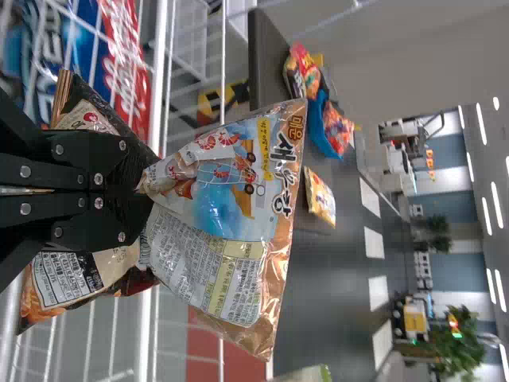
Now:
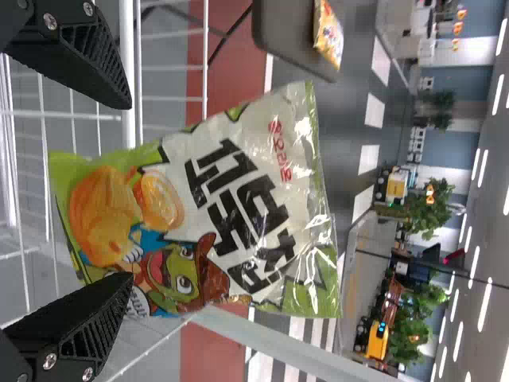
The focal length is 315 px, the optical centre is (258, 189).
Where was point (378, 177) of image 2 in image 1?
[392, 310]
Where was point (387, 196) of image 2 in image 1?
[408, 332]
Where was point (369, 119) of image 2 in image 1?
[370, 251]
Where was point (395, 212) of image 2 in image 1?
[422, 351]
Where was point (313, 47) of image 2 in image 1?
[309, 212]
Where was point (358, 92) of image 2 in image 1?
[354, 229]
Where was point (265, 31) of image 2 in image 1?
hidden
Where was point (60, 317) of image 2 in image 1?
on the gripper
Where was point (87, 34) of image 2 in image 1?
moved
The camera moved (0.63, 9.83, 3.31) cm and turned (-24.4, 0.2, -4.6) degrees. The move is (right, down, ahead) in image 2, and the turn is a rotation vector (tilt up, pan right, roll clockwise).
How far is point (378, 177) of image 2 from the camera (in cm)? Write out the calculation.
In image 1: (392, 310)
Lens distortion: small
Corrected for the turn = (392, 310) rotated by (24.4, -0.2, 4.6) degrees = (377, 180)
Parallax in y = 180 - 177 = 3 px, too small to triangulate
Depth by eye ≈ 703.4 cm
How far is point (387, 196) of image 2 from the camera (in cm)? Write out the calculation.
In image 1: (408, 332)
Lens distortion: small
Corrected for the turn = (408, 332) rotated by (24.4, -0.2, 4.6) degrees = (387, 199)
Parallax in y = 199 - 196 = 3 px, too small to triangulate
Depth by eye ≈ 730.9 cm
